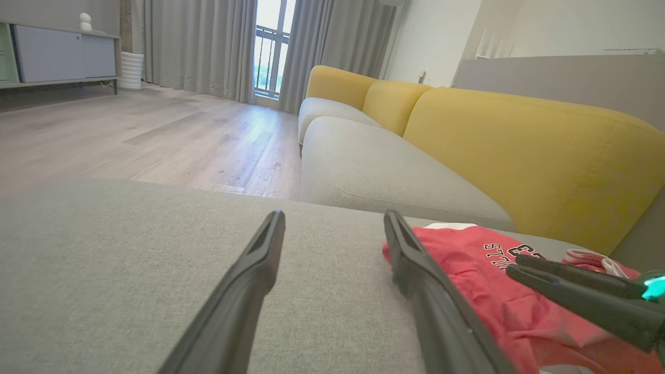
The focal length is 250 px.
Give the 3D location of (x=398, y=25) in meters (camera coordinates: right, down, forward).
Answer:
(0.791, -2.061, 2.981)

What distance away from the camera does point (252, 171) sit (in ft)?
4.601

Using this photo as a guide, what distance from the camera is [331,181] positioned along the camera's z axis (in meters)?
0.647

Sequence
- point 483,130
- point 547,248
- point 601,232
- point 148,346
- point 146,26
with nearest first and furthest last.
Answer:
point 148,346, point 547,248, point 601,232, point 483,130, point 146,26

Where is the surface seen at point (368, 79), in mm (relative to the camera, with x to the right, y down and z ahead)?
(376, -1228, 2626)

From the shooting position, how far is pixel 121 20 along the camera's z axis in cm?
229.2

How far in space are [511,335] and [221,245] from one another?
272mm

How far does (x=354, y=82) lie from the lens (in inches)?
101.62

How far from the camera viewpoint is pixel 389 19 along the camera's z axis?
316.4cm

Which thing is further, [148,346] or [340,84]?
[340,84]

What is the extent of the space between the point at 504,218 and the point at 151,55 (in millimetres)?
3944

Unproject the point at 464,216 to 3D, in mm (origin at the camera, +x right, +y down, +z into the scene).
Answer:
(336, 47, 645)

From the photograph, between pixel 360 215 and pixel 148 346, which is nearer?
pixel 148 346

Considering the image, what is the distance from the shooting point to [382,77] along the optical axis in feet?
10.752

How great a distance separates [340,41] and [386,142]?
2736 mm

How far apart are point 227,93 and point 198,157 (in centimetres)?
230.5

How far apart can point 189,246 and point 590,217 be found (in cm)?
90.4

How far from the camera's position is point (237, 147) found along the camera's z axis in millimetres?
1697

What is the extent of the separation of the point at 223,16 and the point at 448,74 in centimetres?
273.9

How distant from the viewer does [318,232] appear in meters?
0.327

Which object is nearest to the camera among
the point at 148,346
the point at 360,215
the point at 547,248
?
the point at 148,346

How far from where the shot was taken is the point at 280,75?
343.0 centimetres

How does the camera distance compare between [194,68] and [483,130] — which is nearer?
[483,130]
